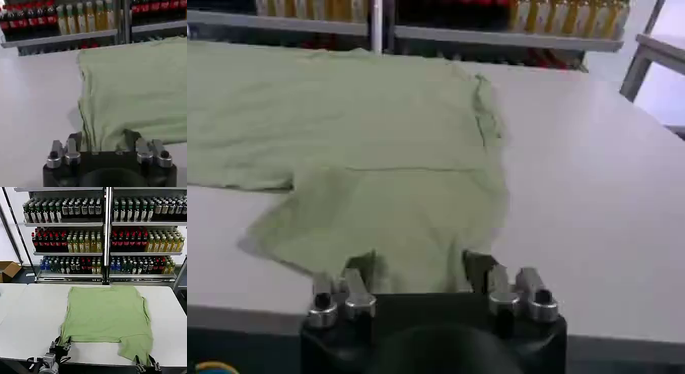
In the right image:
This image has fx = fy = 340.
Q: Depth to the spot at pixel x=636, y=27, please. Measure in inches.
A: 67.9
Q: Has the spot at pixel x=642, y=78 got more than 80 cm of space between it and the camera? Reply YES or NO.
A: YES
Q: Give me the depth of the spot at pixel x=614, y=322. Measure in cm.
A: 19.8
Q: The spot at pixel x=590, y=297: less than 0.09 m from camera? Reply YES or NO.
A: NO
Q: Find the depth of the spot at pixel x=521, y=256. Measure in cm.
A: 23.0
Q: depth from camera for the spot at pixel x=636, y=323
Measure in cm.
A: 19.9
